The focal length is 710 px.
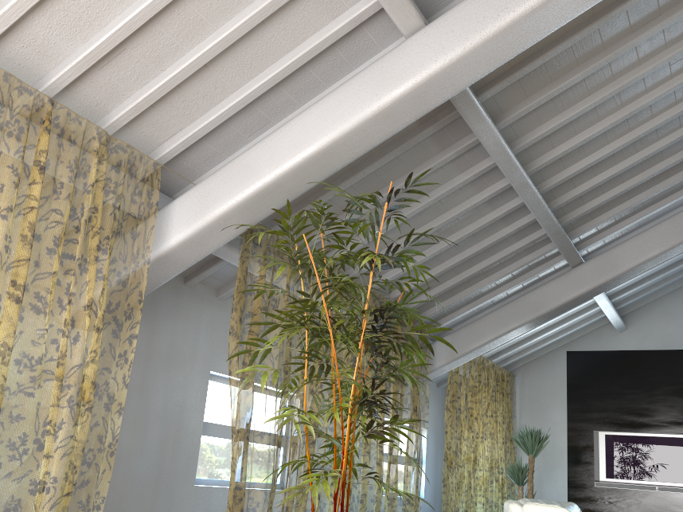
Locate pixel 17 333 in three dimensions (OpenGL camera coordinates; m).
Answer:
(-3.65, -0.87, -7.97)

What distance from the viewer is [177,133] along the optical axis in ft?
14.3

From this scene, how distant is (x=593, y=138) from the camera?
599 cm

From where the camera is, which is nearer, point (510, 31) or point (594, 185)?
point (510, 31)

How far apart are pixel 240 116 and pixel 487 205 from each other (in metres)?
2.77

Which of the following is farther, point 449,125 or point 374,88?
point 449,125

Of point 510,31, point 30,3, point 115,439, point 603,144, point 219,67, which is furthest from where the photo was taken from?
point 115,439

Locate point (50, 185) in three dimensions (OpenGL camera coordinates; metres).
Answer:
(-3.76, 0.90, -9.16)

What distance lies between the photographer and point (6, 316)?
1447cm

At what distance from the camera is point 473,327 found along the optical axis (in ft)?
25.7

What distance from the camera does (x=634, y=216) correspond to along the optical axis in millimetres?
7543

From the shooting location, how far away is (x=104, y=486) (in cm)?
788

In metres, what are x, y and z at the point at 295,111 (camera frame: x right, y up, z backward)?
(-0.29, 0.93, -4.54)

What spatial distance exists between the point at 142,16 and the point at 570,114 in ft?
11.1

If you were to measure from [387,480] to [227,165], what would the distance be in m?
7.92

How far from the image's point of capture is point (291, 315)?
11.8 feet

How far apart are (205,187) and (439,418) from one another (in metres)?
6.97

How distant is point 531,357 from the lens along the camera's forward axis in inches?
418

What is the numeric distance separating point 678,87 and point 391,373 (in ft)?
11.7

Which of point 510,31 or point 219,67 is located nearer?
point 510,31

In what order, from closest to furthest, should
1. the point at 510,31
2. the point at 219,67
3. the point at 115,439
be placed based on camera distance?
the point at 510,31 < the point at 219,67 < the point at 115,439

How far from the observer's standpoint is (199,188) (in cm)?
435

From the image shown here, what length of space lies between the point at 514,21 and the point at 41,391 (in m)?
7.09
